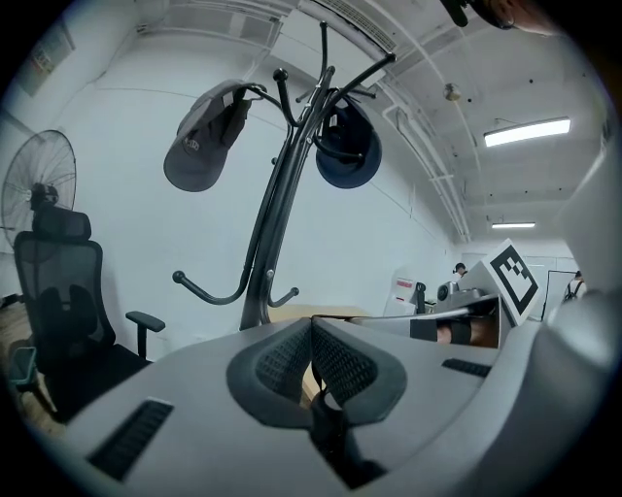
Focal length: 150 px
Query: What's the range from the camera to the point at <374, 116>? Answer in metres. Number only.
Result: 1.61
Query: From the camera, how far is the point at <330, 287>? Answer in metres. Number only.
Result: 1.39
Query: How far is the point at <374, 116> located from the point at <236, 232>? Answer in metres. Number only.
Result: 2.39
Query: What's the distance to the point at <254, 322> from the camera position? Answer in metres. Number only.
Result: 0.21
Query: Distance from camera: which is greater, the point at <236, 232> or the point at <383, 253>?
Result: point at <383, 253>
